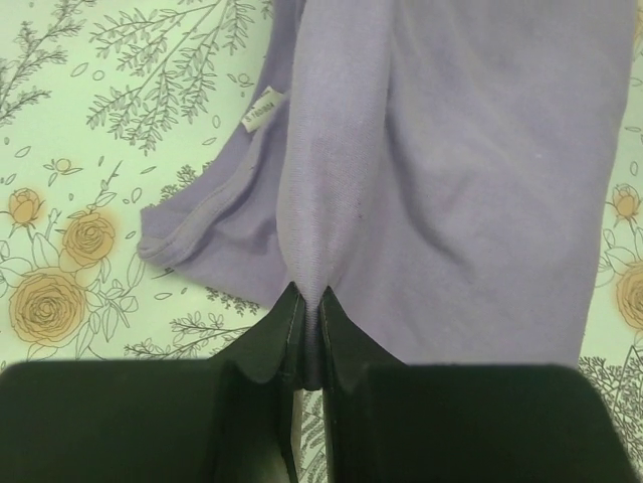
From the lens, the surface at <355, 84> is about 0.136 m away.
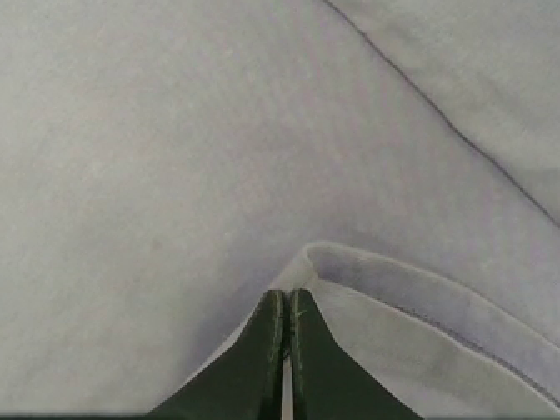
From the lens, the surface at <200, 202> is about 0.200 m away.
